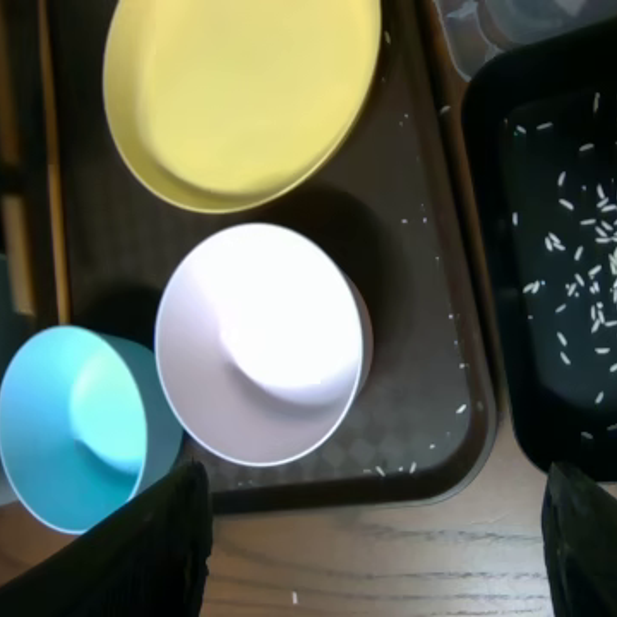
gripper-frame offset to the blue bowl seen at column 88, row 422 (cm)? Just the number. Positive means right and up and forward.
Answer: (-18.9, -15.2, 22.9)
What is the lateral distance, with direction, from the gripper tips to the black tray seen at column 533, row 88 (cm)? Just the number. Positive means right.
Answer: 7.6
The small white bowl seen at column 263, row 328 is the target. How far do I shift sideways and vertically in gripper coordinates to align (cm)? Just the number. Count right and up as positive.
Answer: (-6.3, -7.3)
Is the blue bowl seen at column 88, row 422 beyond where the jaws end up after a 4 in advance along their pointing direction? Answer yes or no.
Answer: yes
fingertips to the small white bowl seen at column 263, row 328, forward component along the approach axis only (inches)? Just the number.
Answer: 8.4
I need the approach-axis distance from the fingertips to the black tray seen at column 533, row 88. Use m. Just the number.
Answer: 0.209
